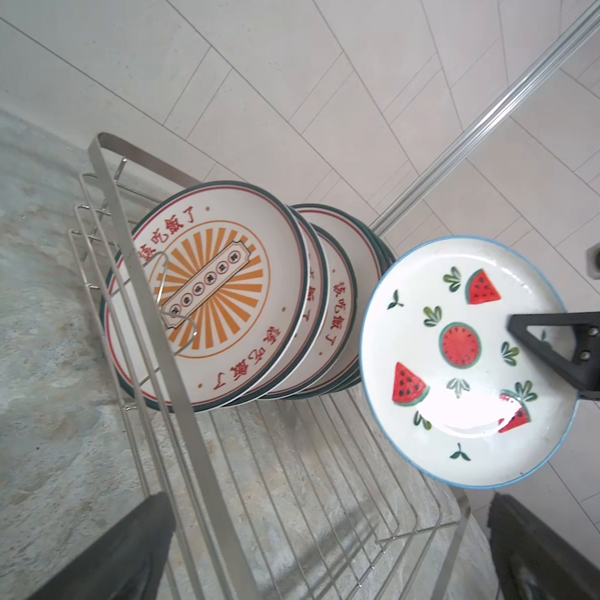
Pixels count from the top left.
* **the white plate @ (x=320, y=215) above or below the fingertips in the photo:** above
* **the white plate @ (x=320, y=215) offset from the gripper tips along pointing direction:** 0.319 m
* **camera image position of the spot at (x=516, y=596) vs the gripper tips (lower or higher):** lower
